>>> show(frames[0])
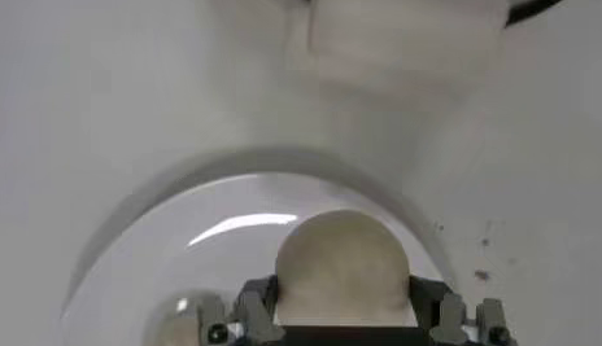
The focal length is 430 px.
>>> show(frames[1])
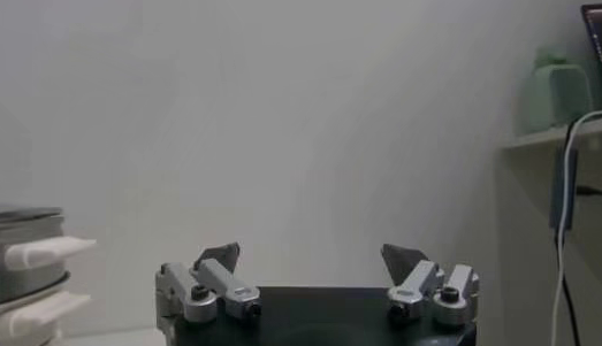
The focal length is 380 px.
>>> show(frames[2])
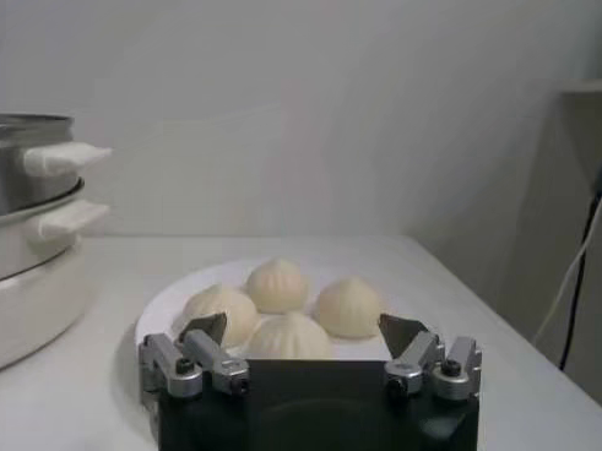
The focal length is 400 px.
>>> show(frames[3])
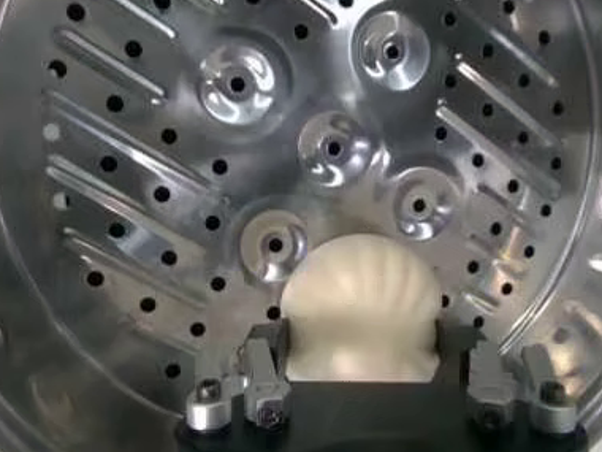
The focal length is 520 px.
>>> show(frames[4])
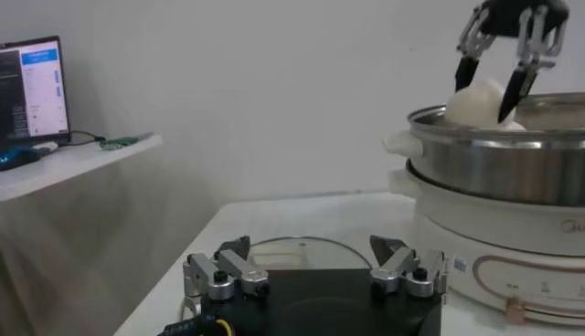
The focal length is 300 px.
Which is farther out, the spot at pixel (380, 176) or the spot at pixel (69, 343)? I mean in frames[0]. the spot at pixel (380, 176)
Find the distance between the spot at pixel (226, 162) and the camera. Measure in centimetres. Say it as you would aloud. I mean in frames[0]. thirty-five centimetres
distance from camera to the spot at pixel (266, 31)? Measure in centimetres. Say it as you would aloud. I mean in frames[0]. thirty-six centimetres
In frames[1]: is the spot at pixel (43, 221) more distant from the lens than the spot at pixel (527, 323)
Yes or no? no
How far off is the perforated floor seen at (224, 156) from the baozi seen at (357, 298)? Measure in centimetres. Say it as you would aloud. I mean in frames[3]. eight centimetres
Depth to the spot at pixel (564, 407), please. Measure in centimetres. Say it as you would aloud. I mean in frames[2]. thirty-five centimetres
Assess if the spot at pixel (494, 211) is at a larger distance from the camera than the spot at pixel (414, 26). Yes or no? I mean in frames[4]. no
